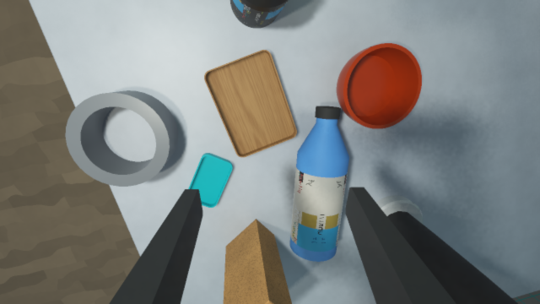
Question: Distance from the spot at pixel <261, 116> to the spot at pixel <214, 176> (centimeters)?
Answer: About 10.4 centimeters.

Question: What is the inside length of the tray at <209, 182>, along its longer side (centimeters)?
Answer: About 6.7 centimeters.

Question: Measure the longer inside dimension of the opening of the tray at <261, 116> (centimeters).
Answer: About 11.3 centimeters.

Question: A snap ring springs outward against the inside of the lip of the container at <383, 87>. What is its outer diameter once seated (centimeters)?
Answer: About 9.1 centimeters.

